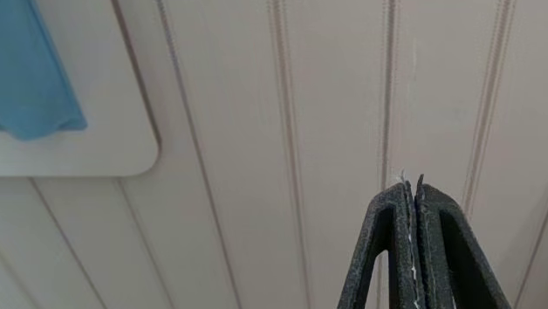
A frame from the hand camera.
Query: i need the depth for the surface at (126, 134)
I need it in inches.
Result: 27.4 inches
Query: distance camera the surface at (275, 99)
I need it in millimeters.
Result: 644 millimeters
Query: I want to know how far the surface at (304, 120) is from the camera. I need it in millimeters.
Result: 656 millimeters
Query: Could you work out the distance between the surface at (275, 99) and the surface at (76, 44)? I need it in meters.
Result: 0.204 meters
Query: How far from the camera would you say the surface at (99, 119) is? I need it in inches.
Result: 26.9 inches
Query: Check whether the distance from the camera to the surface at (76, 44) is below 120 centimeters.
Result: yes
